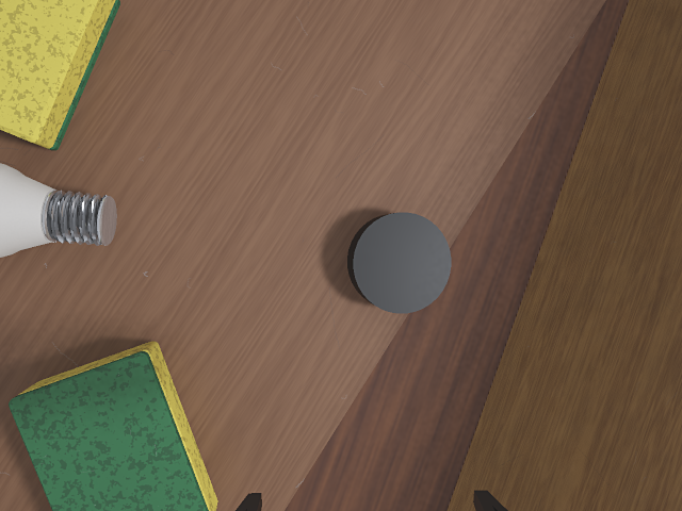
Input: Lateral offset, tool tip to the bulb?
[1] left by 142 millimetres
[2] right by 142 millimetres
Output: [1] left by 142 millimetres
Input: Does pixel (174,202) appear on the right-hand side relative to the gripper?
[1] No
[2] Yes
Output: [1] No
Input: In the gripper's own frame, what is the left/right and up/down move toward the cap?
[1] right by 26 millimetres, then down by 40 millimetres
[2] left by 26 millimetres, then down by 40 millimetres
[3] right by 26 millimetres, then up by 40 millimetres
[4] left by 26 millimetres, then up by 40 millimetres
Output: [3] right by 26 millimetres, then up by 40 millimetres
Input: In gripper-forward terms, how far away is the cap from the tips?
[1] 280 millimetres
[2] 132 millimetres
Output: [2] 132 millimetres
